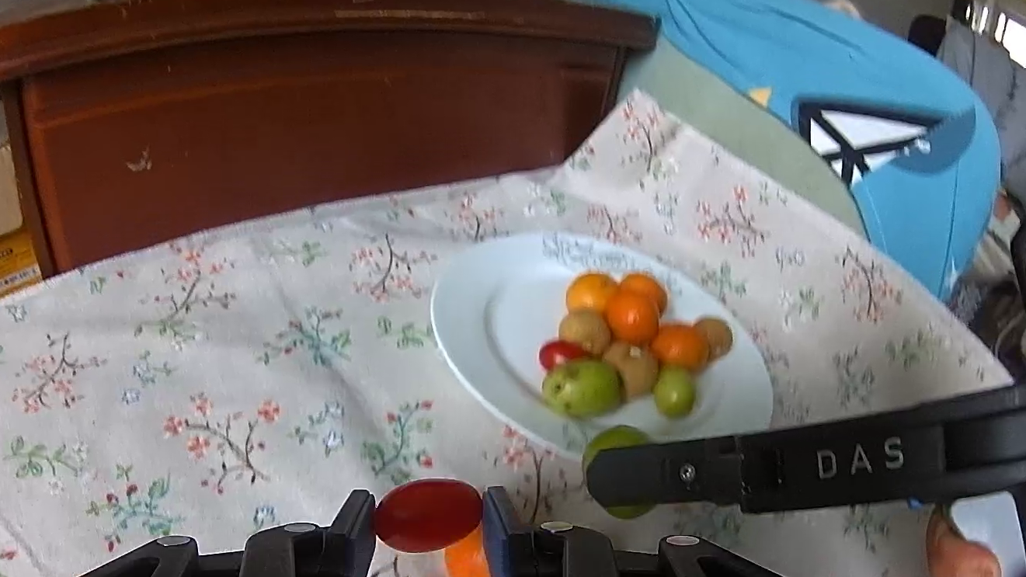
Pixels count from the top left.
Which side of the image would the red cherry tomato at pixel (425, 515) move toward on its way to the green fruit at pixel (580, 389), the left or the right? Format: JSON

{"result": "right"}

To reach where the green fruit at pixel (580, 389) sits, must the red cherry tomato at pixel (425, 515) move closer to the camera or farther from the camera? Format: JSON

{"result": "farther"}

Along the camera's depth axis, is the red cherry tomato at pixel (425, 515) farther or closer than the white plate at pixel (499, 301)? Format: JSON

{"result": "closer"}

